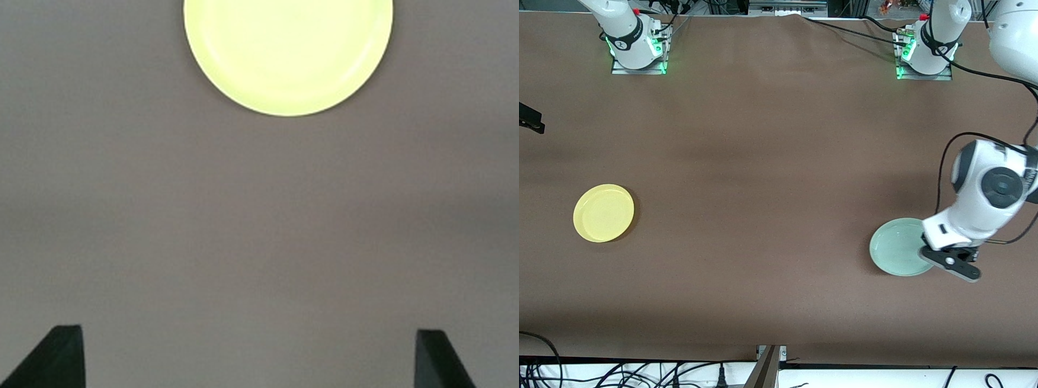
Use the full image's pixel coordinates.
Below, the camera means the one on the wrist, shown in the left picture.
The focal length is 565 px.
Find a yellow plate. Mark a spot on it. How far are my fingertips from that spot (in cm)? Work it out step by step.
Where the fingertips would meet: at (255, 343), depth ~ 16.4 cm
Yellow plate: at (288, 11), depth ~ 51.2 cm
Ahead = object depth - fingertip depth = 51.2 - 16.4 = 34.8 cm
Right of the fingertips ~ 0.7 cm
Down from the fingertips ~ -17.6 cm
Straight-line distance = sqrt(ahead**2 + right**2 + down**2) = sqrt(34.8**2 + 0.7**2 + (-17.6)**2) = 39.0 cm
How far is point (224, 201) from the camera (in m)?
0.561
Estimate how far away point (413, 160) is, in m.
0.548
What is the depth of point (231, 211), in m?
0.563
